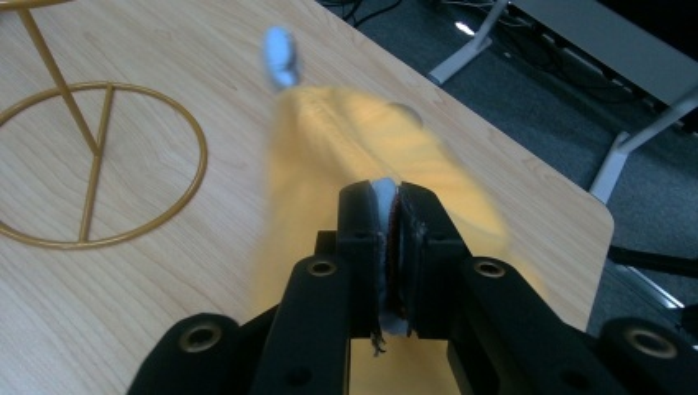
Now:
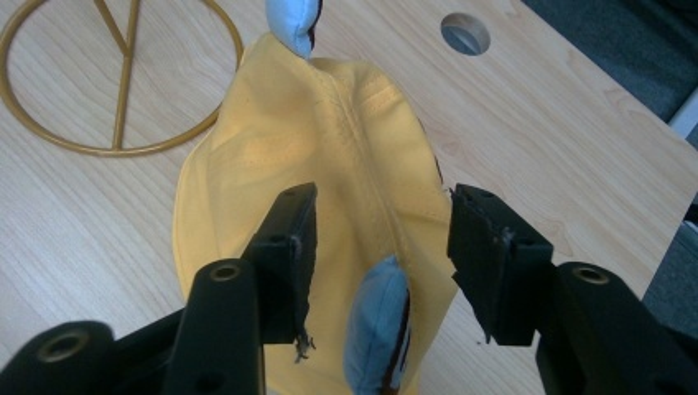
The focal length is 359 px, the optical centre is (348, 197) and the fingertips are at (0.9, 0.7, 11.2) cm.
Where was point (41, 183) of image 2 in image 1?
[1, 281]
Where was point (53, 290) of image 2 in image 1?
[4, 392]
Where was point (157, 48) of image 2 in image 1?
[125, 146]
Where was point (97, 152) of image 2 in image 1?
[62, 245]
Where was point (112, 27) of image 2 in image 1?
[84, 130]
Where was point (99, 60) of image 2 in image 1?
[69, 160]
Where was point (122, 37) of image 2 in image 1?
[93, 138]
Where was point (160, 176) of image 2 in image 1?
[125, 265]
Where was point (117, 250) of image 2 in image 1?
[78, 343]
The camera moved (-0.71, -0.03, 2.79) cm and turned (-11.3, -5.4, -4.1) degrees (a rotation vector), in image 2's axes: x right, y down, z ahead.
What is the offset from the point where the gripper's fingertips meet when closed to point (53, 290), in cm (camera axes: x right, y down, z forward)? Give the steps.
Same point in image 1: (4, 392)
Lens distortion: small, but the parallax is too slight for a reliable depth
Estimated depth ≈ 20.5 cm
Right of the camera ≈ -17.0 cm
Down from the camera ≈ 5.4 cm
From the fingertips = (right, down, depth) - fingertips = (-17.0, 5.4, 20.5) - (0.9, 0.7, 11.2) = (-17.9, 4.7, 9.3) cm
If I closed now, would that point be between the fingertips? no
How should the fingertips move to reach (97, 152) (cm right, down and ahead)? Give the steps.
Same point in image 1: (62, 245)
Lens distortion: small
Without the rotation = (62, 245) rotated by (11.3, 5.4, 4.1) degrees = (114, 155)
Shift in x = 114 - 97 = 17 px
Pixels from centre = 114 - 348 = -234 px
Depth = (focal length · move right - pixels from centre · move ahead) / shift = (359 · (-0.71) - (-234) · 2.79) / 17 = (-254.89 - (-652.86)) / 17 = 397.97 / 17 = 23.4 cm
Right of the camera ≈ -16.5 cm
Down from the camera ≈ -3.0 cm
From the fingertips = (right, down, depth) - fingertips = (-16.5, -3.0, 23.4) - (0.9, 0.7, 11.2) = (-17.4, -3.7, 12.2) cm
If I closed now, would that point be between the fingertips? no
